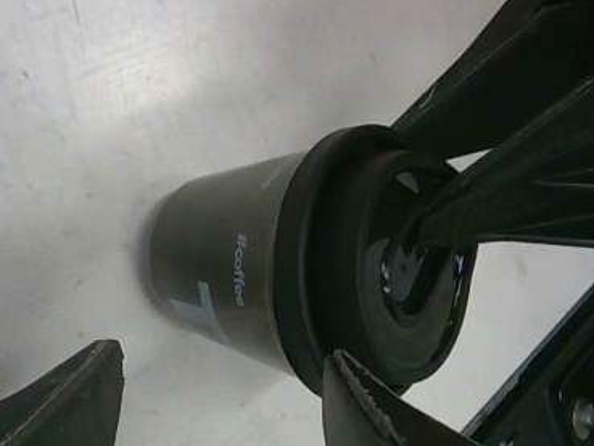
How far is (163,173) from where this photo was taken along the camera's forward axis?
26.6 cm

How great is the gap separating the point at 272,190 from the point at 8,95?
4.36 inches

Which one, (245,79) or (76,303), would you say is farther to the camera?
(245,79)

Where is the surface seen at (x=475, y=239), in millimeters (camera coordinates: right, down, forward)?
(56, 5, 205)

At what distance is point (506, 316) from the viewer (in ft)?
1.393

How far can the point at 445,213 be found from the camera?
0.194 m

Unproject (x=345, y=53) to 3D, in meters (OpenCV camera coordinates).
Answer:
(0.025, -0.088, 0.346)

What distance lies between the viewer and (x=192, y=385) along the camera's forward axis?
0.865ft

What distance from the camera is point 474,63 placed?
0.682 feet

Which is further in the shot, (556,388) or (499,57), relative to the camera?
(556,388)

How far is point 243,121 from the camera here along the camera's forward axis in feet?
0.975

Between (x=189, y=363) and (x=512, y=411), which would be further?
(x=512, y=411)

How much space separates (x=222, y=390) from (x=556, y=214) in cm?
15.3

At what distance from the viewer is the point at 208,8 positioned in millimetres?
291

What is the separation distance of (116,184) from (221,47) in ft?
0.278

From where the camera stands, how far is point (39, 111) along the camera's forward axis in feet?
0.767

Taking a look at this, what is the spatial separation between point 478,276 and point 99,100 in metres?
0.262

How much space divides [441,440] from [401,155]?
0.111 metres

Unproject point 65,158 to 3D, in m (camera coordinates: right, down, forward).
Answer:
(-0.089, -0.025, 0.238)

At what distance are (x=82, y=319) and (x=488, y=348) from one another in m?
0.271

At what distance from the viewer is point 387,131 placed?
204 mm

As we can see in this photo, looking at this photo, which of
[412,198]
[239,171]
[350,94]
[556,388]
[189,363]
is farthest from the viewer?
[556,388]

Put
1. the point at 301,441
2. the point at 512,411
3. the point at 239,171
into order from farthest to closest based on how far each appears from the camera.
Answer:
the point at 512,411 → the point at 301,441 → the point at 239,171
